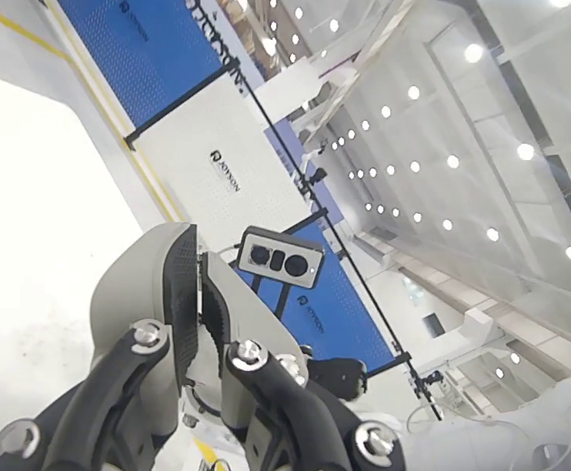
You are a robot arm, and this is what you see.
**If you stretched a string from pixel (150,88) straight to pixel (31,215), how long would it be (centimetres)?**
309.8

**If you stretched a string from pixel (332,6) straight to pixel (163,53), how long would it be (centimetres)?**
359.7

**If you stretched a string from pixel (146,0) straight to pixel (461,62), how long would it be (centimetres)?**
373.2

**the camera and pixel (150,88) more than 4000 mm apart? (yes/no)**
No

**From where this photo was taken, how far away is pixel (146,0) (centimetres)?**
293.5

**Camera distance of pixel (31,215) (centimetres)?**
39.1

